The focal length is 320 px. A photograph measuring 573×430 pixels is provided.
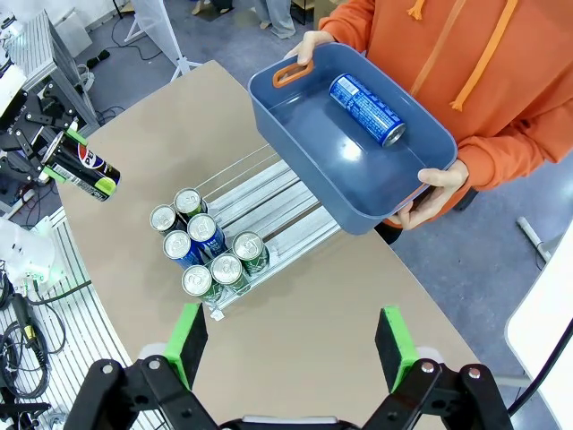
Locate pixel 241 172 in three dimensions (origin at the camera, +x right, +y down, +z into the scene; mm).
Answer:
(-105, -116, 740)

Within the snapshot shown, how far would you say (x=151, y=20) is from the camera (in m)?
1.748

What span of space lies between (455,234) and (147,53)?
252.1cm

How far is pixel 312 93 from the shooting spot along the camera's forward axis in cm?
55.2

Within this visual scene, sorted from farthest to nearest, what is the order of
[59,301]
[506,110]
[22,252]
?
1. [59,301]
2. [22,252]
3. [506,110]

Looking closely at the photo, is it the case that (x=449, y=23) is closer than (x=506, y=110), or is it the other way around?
(x=449, y=23)

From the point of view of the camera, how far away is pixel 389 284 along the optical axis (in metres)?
0.642

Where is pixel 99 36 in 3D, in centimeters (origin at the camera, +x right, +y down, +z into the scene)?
(-174.7, -174.1, 229.6)

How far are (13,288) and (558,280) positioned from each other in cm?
160.2

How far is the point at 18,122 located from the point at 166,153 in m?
0.493

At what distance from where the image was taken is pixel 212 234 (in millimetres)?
540

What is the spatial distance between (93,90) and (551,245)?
3.313 m

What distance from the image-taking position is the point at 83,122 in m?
1.683

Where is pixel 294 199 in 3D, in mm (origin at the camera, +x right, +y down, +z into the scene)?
(17, -51, 707)

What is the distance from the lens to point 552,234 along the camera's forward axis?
5.193 ft

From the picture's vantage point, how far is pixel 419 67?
0.455m

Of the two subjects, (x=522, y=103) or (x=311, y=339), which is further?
(x=311, y=339)

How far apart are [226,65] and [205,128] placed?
1.509 metres

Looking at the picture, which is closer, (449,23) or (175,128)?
(449,23)

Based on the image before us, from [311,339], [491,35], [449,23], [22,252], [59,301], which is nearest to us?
[491,35]

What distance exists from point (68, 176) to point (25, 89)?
4.781 ft

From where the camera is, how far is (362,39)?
1.758 ft

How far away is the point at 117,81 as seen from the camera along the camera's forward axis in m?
2.033
